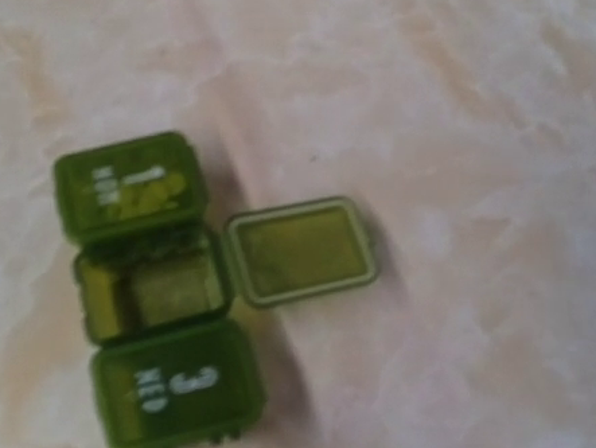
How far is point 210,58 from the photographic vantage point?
24.0 centimetres

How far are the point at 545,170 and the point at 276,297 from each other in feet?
0.36

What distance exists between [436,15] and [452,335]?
0.13m

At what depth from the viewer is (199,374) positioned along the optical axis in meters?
0.17

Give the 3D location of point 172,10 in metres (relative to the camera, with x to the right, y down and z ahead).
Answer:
(-0.047, -0.080, 0.248)

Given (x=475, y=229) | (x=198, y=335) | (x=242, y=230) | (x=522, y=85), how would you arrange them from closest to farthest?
(x=198, y=335)
(x=242, y=230)
(x=475, y=229)
(x=522, y=85)

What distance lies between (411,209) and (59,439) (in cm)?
12.8

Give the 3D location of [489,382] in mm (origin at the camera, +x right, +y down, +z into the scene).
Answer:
(57, 48, 199)

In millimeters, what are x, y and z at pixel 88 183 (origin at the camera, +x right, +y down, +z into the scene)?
(-59, -11, 189)

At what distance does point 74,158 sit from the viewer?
0.19m

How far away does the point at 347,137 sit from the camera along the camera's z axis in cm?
23.0

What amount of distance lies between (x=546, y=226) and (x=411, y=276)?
0.05 metres

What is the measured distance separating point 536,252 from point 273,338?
0.09m

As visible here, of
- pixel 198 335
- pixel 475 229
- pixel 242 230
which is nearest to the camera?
pixel 198 335

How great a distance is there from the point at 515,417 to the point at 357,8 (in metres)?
0.16

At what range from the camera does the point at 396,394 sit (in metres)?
0.20

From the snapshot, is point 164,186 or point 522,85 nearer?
point 164,186

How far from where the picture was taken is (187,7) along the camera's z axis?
0.816 feet

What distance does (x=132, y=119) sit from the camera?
227 millimetres

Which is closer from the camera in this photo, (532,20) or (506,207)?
(506,207)

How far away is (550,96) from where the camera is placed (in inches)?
9.68

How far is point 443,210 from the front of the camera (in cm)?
22.2

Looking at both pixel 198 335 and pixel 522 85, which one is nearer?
pixel 198 335
